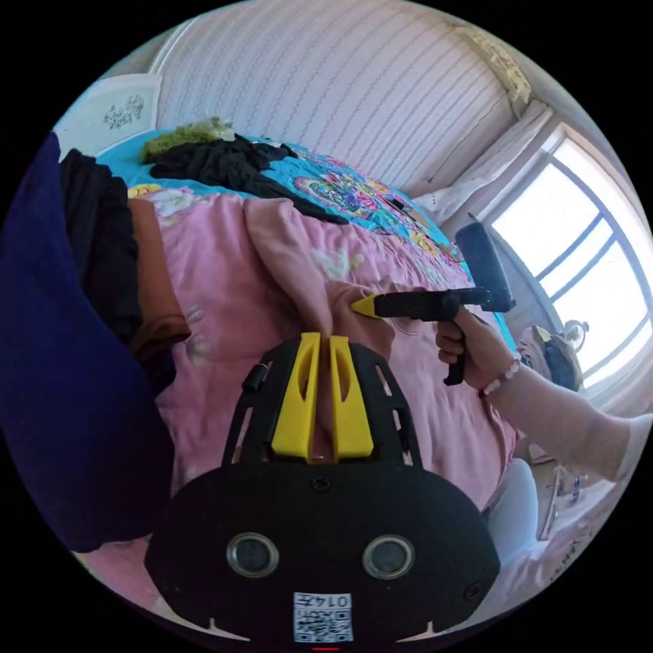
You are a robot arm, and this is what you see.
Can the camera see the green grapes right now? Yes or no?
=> no
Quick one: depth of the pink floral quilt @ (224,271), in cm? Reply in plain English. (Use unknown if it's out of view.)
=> The camera is separated from the pink floral quilt @ (224,271) by 23.7 centimeters.
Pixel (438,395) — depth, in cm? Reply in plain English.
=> The camera sees pixel (438,395) at a depth of 32.3 centimeters.
